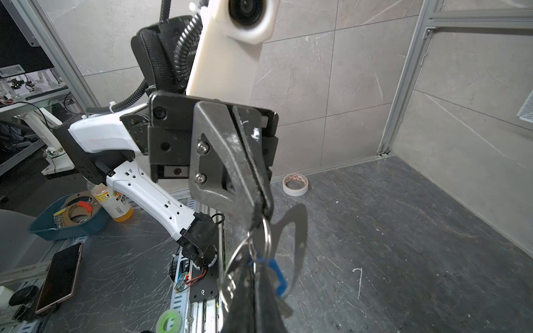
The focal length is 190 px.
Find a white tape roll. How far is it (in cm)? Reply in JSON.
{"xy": [297, 179], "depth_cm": 70.3}
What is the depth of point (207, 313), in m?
0.425
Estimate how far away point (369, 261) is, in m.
0.464
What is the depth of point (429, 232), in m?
0.501
